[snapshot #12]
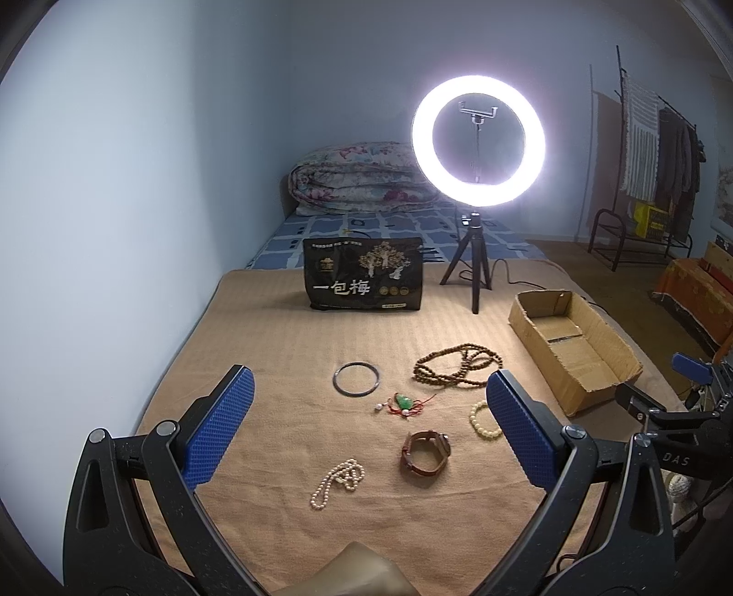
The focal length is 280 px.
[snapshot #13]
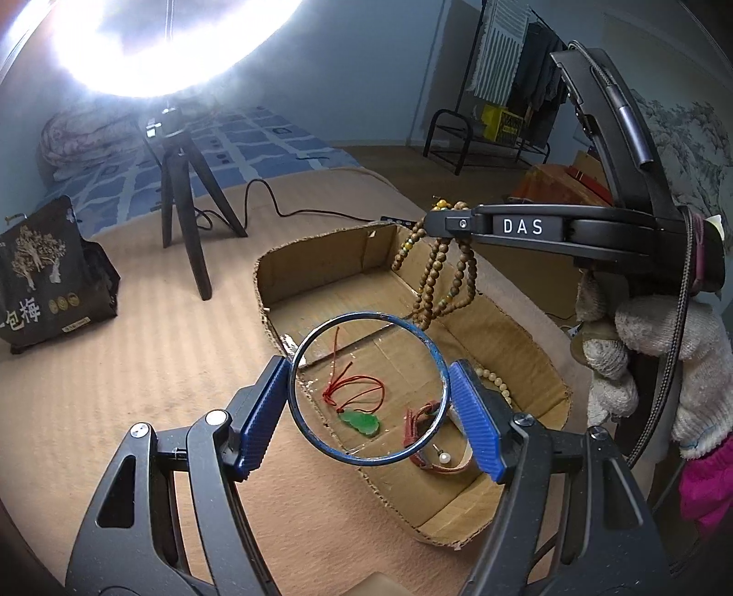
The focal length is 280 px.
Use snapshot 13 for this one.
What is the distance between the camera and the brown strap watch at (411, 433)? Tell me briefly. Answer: I'd estimate 18.4 cm.
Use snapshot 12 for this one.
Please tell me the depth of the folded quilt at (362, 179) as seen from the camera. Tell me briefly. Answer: The depth is 120.5 cm.
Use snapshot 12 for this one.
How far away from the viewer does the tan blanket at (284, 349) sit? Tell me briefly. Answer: The tan blanket at (284, 349) sits about 47.4 cm away.
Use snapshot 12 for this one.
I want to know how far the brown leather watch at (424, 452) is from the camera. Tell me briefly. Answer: Close to 30.0 cm.
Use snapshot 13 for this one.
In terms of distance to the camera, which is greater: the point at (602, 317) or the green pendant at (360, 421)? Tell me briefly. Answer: The green pendant at (360, 421), I'd say.
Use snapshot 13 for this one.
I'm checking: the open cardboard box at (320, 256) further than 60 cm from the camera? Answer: No.
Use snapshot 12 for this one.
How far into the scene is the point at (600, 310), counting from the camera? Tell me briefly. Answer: About 52.9 cm from the camera.
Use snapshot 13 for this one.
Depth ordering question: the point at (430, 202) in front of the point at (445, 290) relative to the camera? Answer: No.
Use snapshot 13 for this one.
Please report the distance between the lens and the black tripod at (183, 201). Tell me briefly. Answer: 22.9 cm, roughly.
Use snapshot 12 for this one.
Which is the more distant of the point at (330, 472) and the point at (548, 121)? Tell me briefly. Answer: Looks like the point at (548, 121).
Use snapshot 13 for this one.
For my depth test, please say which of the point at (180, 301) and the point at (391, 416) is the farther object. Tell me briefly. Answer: The more distant is the point at (180, 301).
